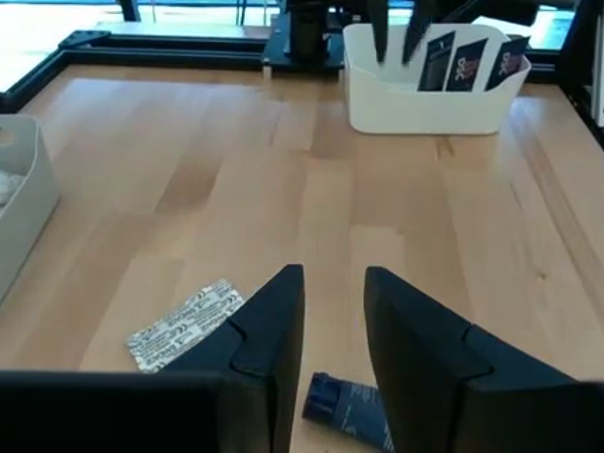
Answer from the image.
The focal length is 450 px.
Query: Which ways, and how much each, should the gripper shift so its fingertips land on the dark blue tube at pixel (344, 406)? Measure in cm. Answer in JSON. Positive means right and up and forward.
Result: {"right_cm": 2.2, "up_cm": -15.0, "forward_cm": 11.7}
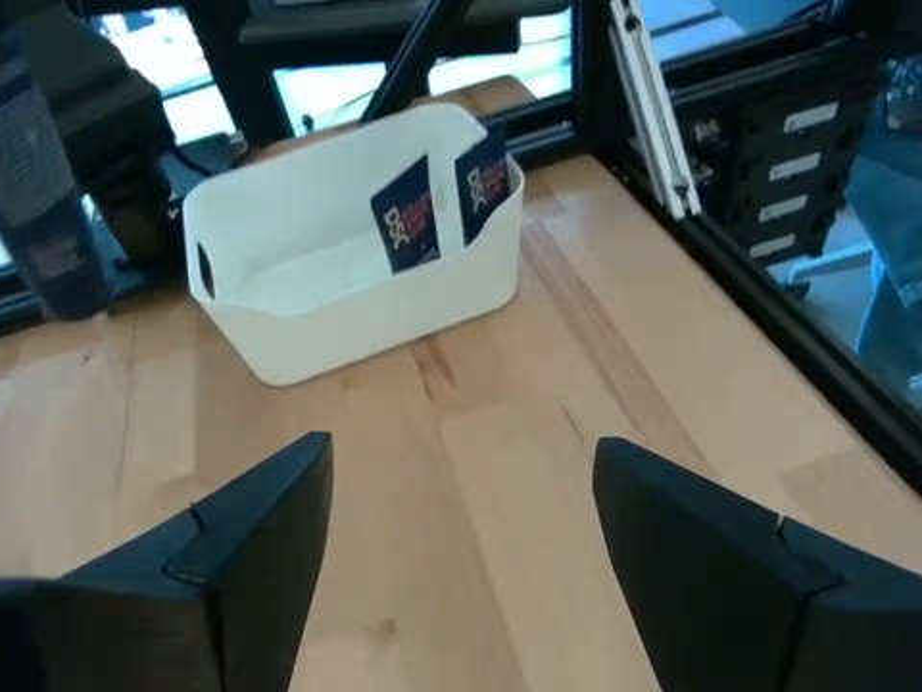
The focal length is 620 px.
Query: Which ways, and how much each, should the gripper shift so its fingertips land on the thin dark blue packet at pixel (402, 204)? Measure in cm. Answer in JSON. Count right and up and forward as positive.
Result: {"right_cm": -1.3, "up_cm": 1.6, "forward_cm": 24.4}
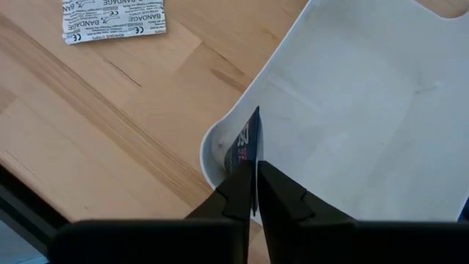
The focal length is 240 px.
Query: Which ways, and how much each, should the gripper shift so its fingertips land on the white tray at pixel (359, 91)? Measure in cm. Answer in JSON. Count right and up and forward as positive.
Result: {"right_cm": 10.5, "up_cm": 1.4, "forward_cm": 12.0}
